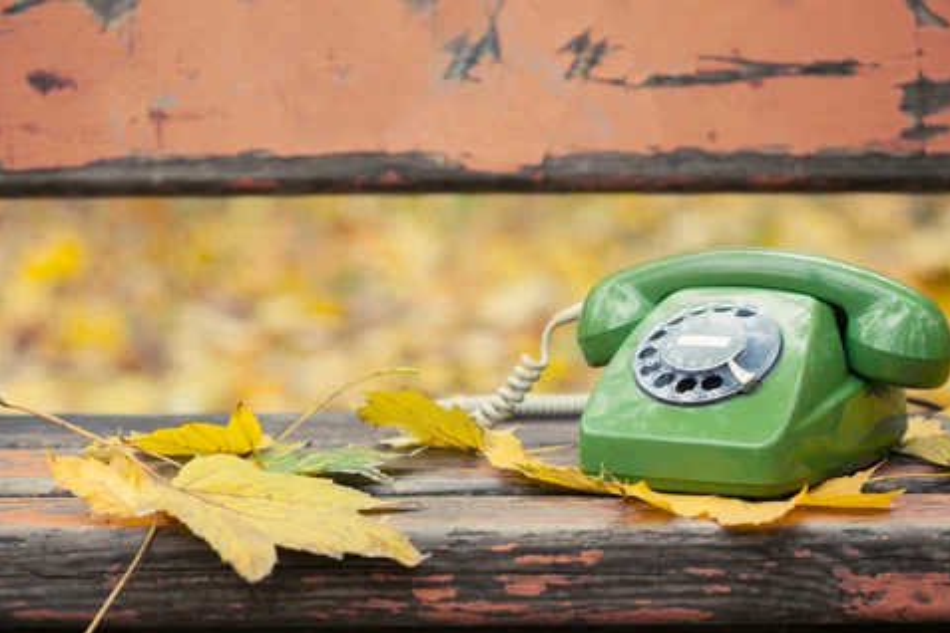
The telephone base near (x=751, y=422) is at a depth of 1001 mm.
The estimated distance from the telephone base near (x=751, y=422) to the rotary dial near (x=708, y=353) is 75 mm.
Relative to the camera, the rotary dial near (x=708, y=353) sits at a depth of 1065 mm.
The Euclidean distance from point (x=749, y=538) to point (x=425, y=530) measures 156 mm.
Comparing point (x=540, y=576) with point (x=445, y=170), the nearer to the camera is point (x=540, y=576).
The distance from the camera to point (x=749, y=538) is 938 mm.
